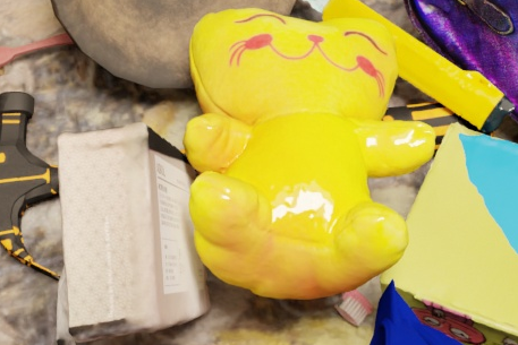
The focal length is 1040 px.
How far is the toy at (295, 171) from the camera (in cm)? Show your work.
Opposite edges: (326, 11), (326, 298)
Real size across the line of sight: about 16.2 cm
Apparent size = 298 - 11 = 287 px
Distance from the camera = focal length * real size / apparent size = 1040 * 16.2 / 287 = 58.7 cm
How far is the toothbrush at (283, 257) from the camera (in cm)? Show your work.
Opposite edges: (196, 249), (393, 249)
Real size across the line of sight: about 11.6 cm
Apparent size = 393 - 196 = 197 px
Distance from the camera = focal length * real size / apparent size = 1040 * 11.6 / 197 = 61.2 cm
